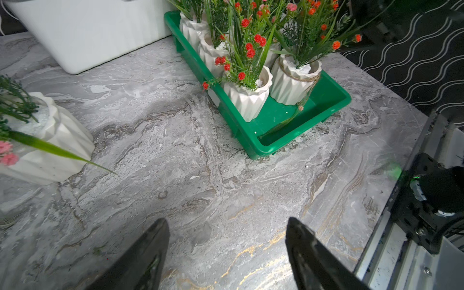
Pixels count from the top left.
the storage box at pixel (263, 148) left-right relation to gripper - right
fingertip-to-lone pot at pixel (47, 143) distance - 19.1 centimeters
